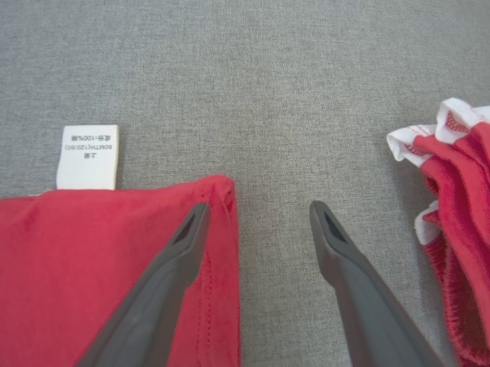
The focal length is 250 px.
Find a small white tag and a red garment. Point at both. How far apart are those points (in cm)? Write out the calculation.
Small white tag: at (87, 169), depth ~ 11.9 cm
Red garment: at (48, 254), depth ~ 11.1 cm
Offset in the image plane ~ 4.1 cm
Depth offset = 11.9 - 11.1 = 0.8 cm
Distance = sqrt(offset in the image plane**2 + depth offset**2) = sqrt(4.1**2 + 0.8**2) = 4.2 cm
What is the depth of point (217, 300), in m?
0.12
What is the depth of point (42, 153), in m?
0.12
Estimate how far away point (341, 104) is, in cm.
14.3
